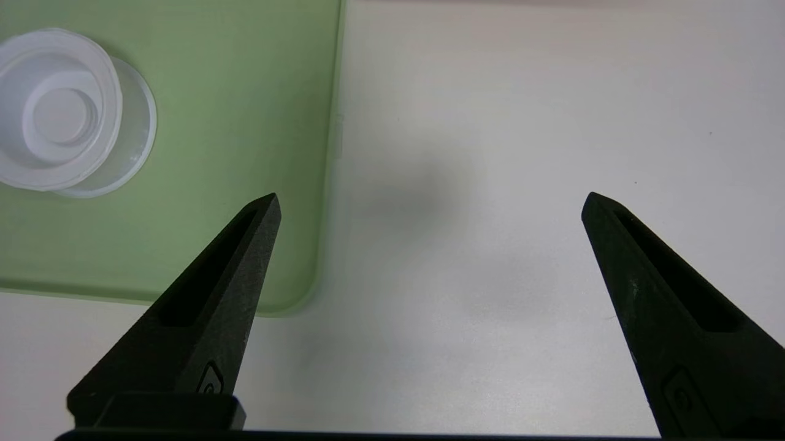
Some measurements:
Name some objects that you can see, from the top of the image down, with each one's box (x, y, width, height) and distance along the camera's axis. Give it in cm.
green tray: [0, 0, 343, 315], 28.2 cm
white plastic container: [0, 29, 156, 168], 26.4 cm

